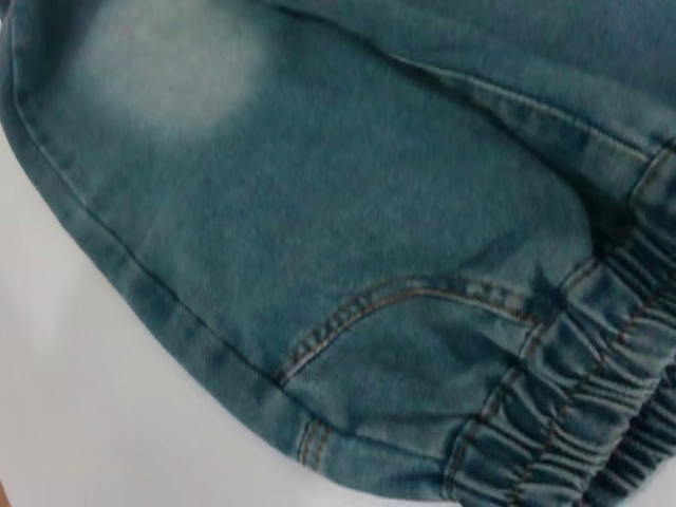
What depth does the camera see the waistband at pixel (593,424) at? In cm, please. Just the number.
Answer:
21.6
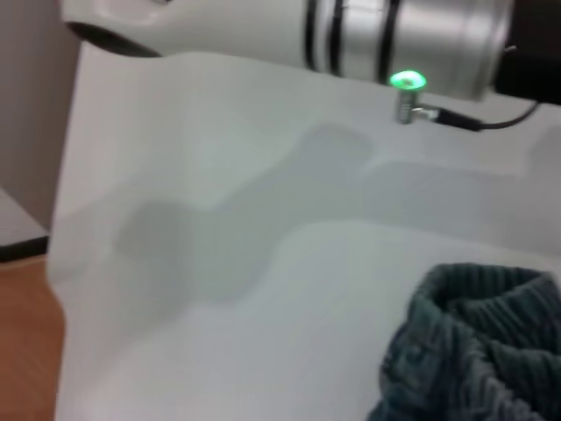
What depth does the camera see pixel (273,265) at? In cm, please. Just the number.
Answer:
37.1
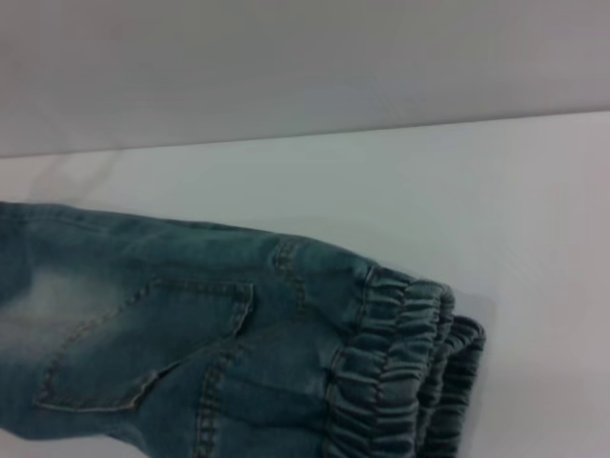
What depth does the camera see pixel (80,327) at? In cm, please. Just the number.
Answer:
42.7
